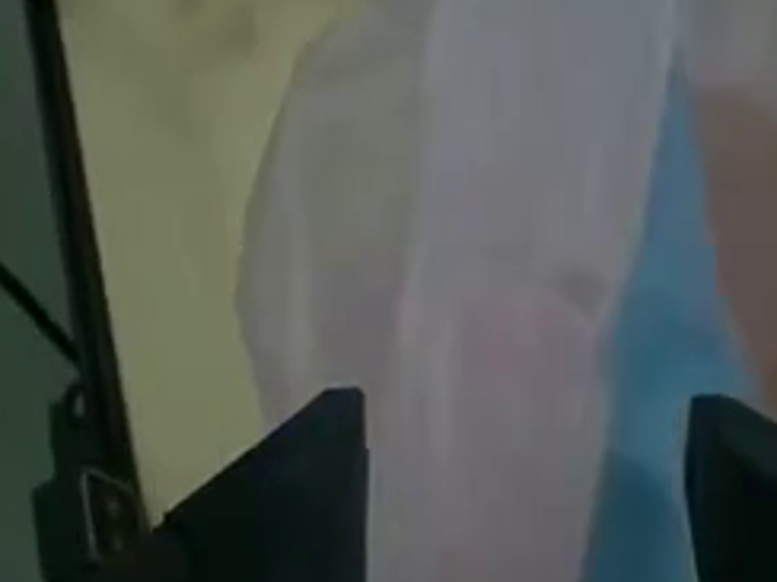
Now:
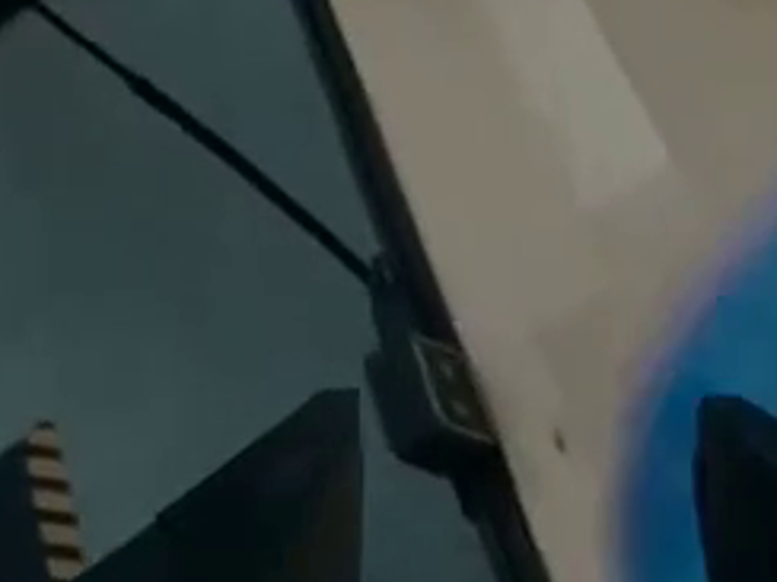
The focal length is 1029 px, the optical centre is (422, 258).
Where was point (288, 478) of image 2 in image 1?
on the gripper
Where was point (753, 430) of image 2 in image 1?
on the gripper
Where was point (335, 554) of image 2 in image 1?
on the gripper
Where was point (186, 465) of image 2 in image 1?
out of view
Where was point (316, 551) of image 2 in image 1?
on the gripper
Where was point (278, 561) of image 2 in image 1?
on the gripper
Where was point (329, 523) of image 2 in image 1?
on the gripper
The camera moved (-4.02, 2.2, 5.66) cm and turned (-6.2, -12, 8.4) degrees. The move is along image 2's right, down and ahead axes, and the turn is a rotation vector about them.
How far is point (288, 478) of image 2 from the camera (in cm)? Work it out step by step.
Same point in image 1: it moves with the camera, so can't triangulate
Estimated depth ≈ 8.2 cm
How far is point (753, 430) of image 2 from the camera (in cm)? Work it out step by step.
Same point in image 1: it moves with the camera, so can't triangulate
Estimated depth ≈ 9.1 cm
